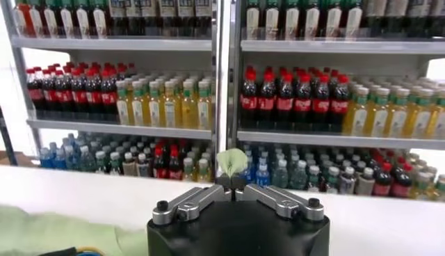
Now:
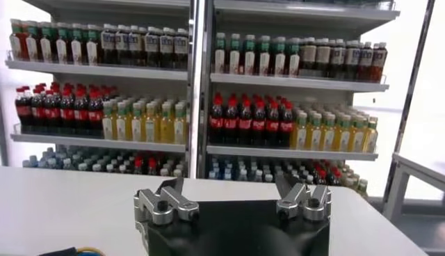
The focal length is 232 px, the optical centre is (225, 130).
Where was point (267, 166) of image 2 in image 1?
[310, 155]
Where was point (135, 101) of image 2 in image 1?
[153, 79]
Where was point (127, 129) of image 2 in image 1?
[145, 113]
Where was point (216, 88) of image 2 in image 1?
[248, 59]
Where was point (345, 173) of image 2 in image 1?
[416, 166]
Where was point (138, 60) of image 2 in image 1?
[153, 29]
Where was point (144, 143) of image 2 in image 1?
[164, 129]
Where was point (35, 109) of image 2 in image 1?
[47, 92]
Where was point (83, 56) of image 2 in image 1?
[91, 27]
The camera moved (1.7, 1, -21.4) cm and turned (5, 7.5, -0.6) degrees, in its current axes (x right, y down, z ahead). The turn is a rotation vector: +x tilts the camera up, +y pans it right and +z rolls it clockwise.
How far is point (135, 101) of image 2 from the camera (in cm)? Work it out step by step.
Match in image 1: (153, 79)
Lens distortion: small
With the camera's turn undone = (153, 79) rotated by (-5, -7.5, 0.6) degrees = (120, 97)
Parallax in x = 120 − 135 = -15 px
Pixels from centre = 120 − 225 = -105 px
Depth = (focal length × move right − pixels from centre × move ahead) / parallax = (232 × 1.7 − (-105) × (-21.4)) / (-15) = (394.4 − 2247) / (-15) = -1852.6 / (-15) = 123.5 cm
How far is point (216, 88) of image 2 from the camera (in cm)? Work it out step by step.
Match in image 1: (248, 59)
Lens distortion: small
With the camera's turn undone = (248, 59) rotated by (-5, -7.5, 0.6) degrees = (218, 81)
Parallax in y = 81 − 88 = -7 px, too small to triangulate
Depth by eye ≈ 143.7 cm
